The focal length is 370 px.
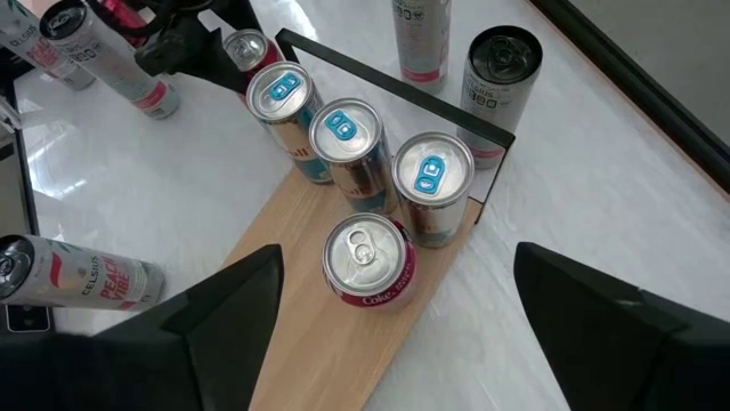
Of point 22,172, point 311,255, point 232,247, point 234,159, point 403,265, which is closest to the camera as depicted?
point 403,265

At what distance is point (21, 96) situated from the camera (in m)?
0.598

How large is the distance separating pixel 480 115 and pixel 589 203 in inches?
6.55

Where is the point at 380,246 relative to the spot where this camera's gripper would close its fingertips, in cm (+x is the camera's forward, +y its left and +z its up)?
(13.1, 0.0, -0.8)

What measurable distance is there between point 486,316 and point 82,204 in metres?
0.536

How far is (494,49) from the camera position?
0.945 ft

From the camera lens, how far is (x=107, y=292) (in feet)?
1.196

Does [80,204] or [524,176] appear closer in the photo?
[524,176]

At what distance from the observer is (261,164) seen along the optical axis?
18.58 inches

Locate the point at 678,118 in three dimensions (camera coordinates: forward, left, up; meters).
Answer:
(0.385, -0.329, 0.091)

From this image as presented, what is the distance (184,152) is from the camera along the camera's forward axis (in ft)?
1.642

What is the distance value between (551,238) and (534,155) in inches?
3.72

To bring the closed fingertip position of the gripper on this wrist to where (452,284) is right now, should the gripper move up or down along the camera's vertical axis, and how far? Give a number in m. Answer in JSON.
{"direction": "down", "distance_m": 0.063}

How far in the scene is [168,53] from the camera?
284mm

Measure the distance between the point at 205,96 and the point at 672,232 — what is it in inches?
22.94

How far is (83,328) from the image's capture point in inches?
17.48

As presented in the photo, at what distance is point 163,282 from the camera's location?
0.442 meters

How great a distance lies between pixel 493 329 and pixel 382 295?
0.609 ft

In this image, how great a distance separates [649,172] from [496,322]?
22.6 cm

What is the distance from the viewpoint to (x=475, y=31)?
482mm

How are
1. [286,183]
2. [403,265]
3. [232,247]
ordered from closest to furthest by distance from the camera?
[403,265] < [286,183] < [232,247]

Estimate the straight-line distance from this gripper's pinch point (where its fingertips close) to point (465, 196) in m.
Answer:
0.147

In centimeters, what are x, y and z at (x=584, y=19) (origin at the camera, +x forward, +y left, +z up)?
(44.5, -26.7, 22.4)

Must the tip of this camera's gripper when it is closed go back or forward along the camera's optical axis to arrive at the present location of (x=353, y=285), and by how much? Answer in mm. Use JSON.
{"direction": "forward", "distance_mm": 125}

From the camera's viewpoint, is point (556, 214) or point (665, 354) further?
point (556, 214)

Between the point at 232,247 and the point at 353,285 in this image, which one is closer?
the point at 353,285

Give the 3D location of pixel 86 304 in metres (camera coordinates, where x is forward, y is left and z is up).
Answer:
(0.352, 0.266, -0.095)
